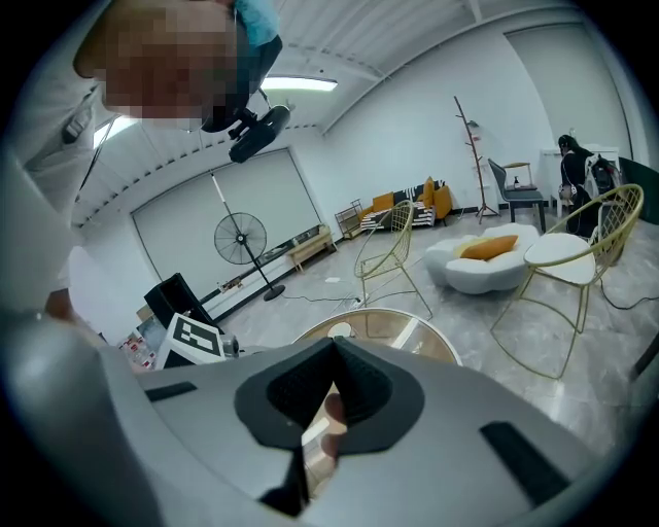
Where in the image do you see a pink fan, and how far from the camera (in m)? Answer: not found
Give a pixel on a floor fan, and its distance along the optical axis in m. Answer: (240, 243), 2.10 metres
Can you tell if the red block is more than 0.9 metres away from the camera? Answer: red block not found
